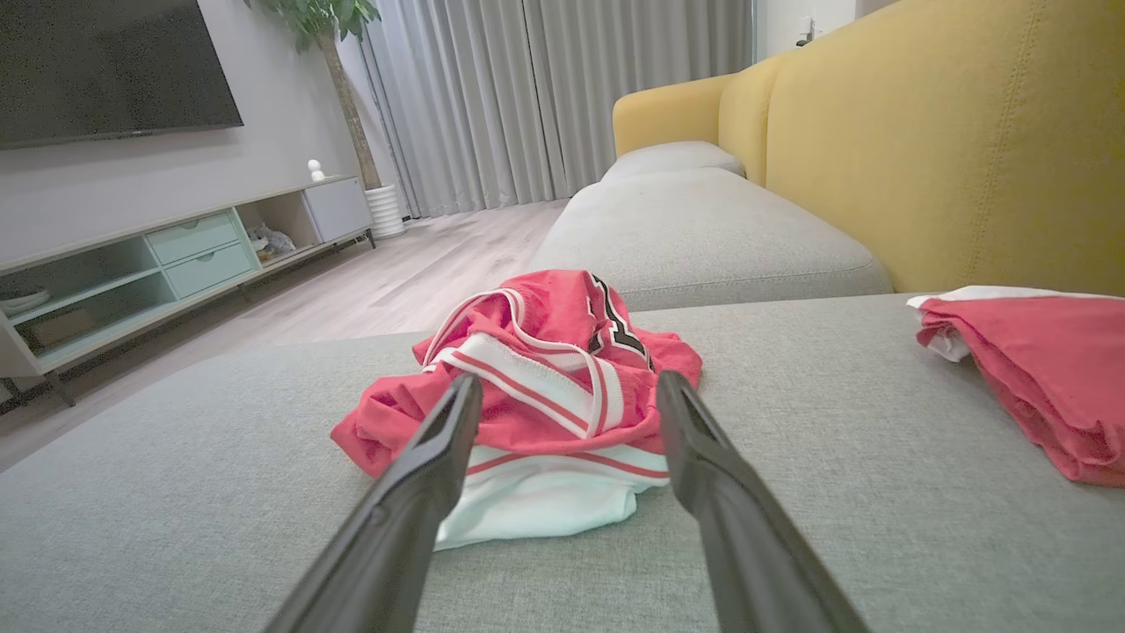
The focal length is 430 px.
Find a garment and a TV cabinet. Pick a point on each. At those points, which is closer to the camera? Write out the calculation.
Garment: at (545, 386), depth ≈ 20.4 cm
TV cabinet: at (157, 272), depth ≈ 167.6 cm
Comparison: 20.4 < 167.6
Answer: garment
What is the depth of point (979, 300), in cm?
26.5
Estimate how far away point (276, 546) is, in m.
0.231
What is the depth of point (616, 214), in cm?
90.1
